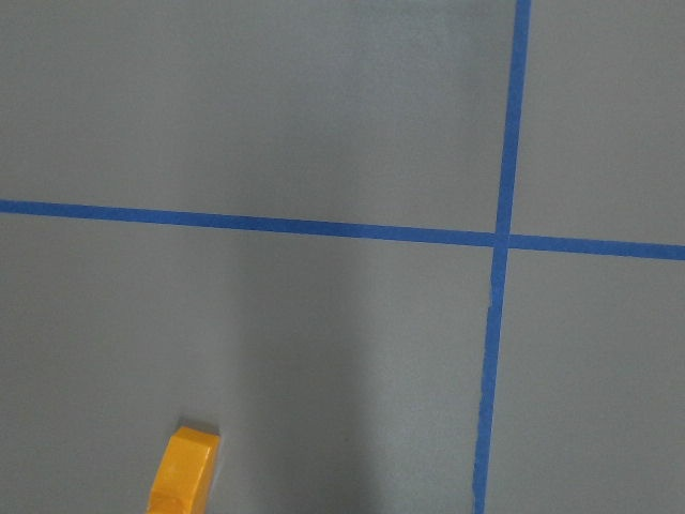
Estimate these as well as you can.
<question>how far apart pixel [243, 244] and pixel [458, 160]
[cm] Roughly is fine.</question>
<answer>17 centimetres.</answer>
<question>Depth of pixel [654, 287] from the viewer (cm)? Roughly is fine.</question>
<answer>34 centimetres.</answer>
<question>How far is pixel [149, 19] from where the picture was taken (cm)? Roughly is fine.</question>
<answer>36 centimetres.</answer>
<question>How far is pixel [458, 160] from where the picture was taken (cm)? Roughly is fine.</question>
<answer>35 centimetres.</answer>
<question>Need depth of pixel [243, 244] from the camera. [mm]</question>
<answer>364 millimetres.</answer>
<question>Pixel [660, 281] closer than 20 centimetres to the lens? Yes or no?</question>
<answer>No.</answer>
